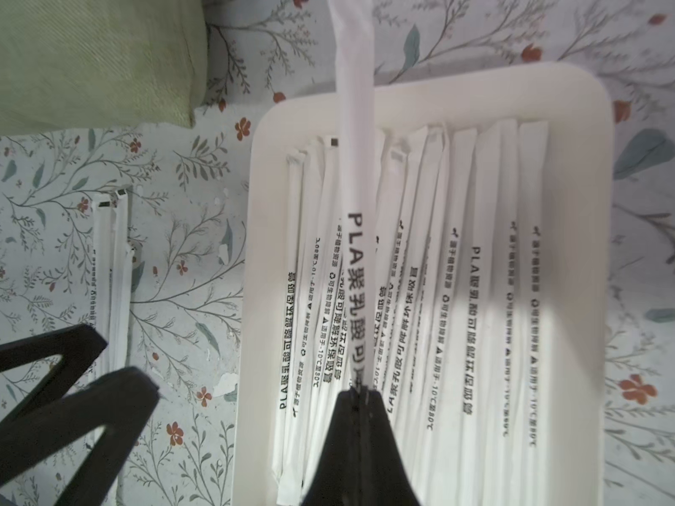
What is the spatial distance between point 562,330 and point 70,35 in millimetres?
334

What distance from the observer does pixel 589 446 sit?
14.3cm

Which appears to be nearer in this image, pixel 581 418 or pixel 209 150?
pixel 581 418

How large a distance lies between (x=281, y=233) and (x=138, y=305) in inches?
7.19

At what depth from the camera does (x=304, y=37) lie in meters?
0.22

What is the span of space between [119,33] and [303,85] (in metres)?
0.11

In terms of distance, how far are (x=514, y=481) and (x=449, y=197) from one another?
0.524 ft

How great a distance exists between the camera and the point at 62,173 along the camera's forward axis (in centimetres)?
33.9

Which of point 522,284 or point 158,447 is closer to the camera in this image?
point 522,284

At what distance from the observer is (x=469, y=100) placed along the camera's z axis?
0.550 feet

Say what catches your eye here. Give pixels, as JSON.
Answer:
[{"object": "single straw", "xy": [354, 131]}, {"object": "storage box", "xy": [588, 87]}]

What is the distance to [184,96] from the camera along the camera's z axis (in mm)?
183

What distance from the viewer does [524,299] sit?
0.16 m

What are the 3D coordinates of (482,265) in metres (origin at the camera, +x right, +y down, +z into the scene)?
(0.089, 0.007, 0.167)

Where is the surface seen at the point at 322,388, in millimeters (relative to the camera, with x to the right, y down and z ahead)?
(-10, 86, 196)

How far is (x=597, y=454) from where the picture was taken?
141 mm

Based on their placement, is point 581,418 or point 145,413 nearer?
point 145,413

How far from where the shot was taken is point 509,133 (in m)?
0.16
